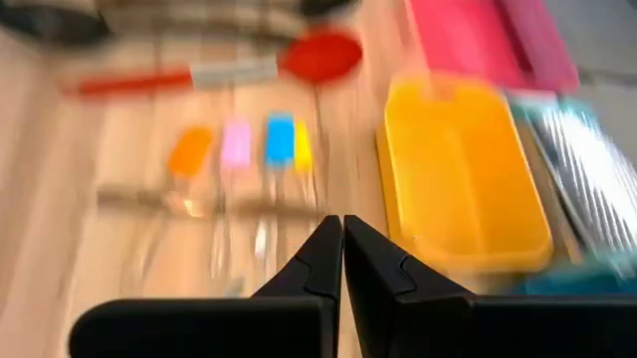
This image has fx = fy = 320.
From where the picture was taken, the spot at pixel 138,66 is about 373 mm away.
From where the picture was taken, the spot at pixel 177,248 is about 307 mm away.
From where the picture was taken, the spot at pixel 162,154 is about 339 mm away.
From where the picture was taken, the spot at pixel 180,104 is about 366 mm away.
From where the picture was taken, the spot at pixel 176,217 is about 318 mm away.
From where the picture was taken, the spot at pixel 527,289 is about 348 mm away.
